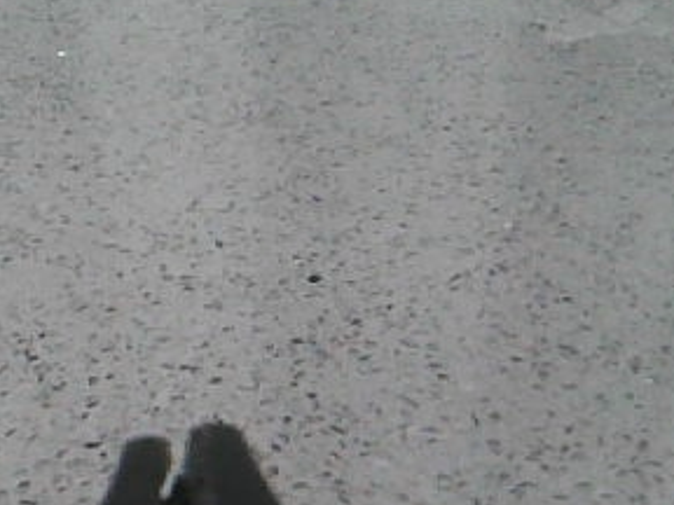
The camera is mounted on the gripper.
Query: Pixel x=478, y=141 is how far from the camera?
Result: Approximately 33.2 centimeters.
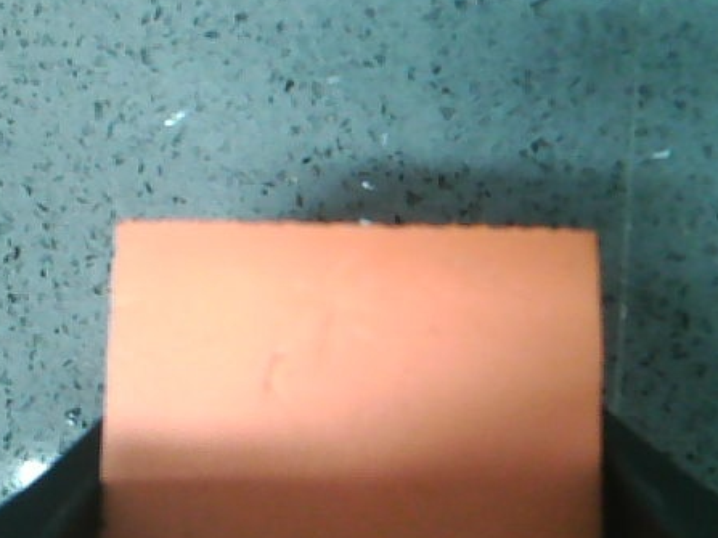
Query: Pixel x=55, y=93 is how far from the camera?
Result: Approximately 17.0 centimeters.
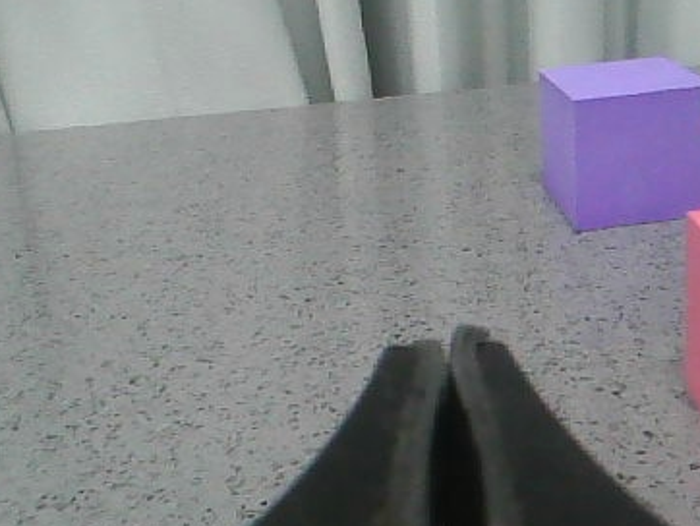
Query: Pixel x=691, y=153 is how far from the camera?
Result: Approximately 39.3 centimeters.
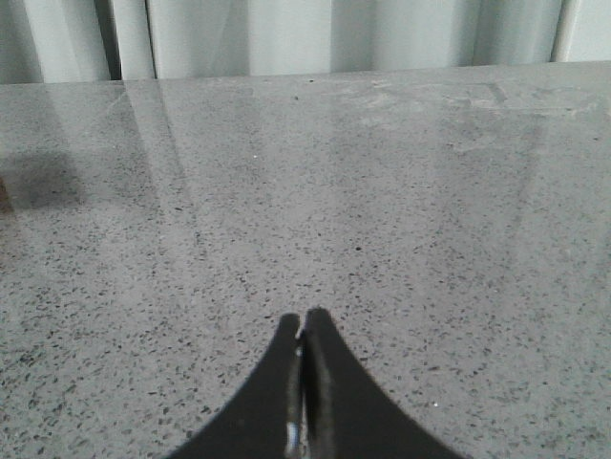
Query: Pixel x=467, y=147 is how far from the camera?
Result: Approximately 39.0 centimeters.
